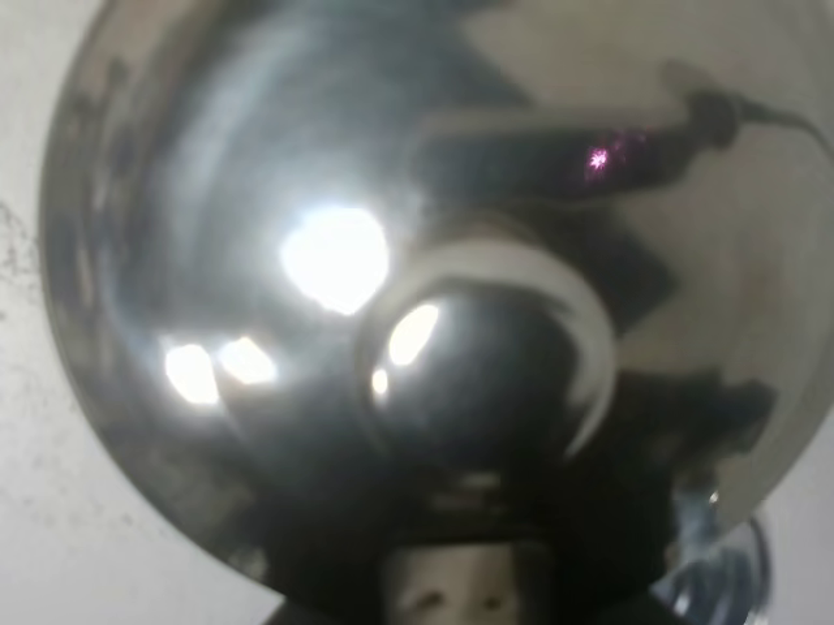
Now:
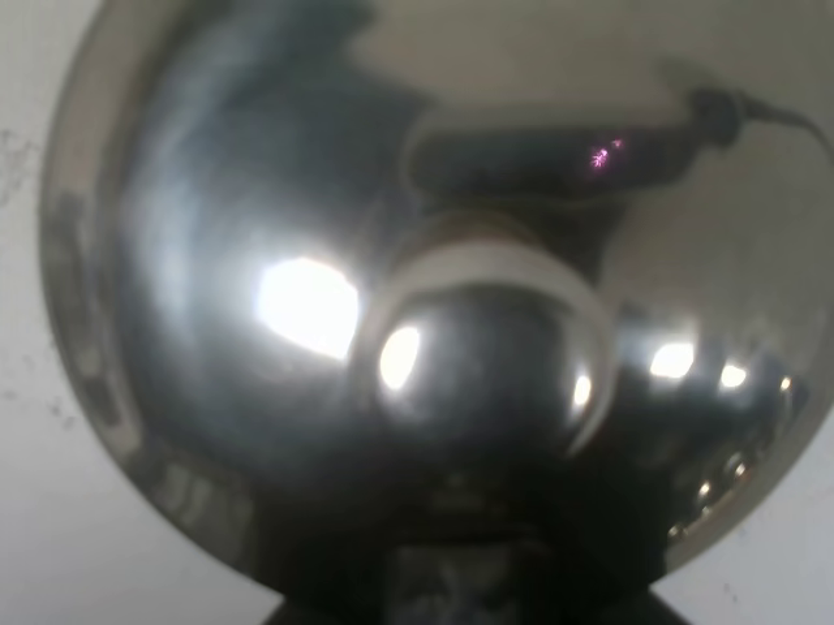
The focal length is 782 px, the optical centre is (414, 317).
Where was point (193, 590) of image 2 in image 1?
out of view
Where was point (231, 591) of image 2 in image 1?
out of view
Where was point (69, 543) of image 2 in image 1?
out of view
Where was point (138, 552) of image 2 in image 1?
out of view
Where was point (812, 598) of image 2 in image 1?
out of view
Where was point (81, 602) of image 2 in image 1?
out of view
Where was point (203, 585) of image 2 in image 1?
out of view
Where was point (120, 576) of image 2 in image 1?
out of view
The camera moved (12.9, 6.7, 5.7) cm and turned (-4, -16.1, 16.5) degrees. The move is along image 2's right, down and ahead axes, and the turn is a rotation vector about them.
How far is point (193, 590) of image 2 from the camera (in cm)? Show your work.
Same point in image 1: out of view, so can't triangulate
Estimated depth: about 20.1 cm
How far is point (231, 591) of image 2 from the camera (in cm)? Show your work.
Same point in image 1: out of view, so can't triangulate
Estimated depth: about 20.1 cm
